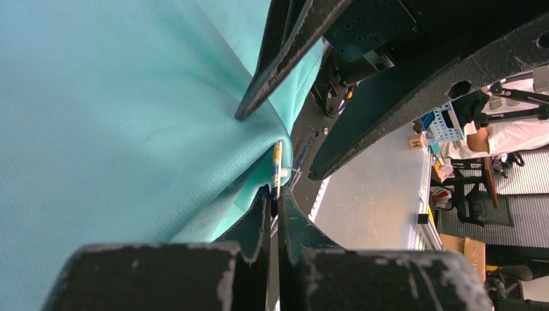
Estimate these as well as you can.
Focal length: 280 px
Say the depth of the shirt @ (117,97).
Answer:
17.6cm
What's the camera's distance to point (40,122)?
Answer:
16.1cm
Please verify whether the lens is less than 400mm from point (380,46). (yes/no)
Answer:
yes
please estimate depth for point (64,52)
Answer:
17.3cm
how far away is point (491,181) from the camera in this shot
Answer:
275.7cm
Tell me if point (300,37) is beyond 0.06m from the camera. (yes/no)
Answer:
yes
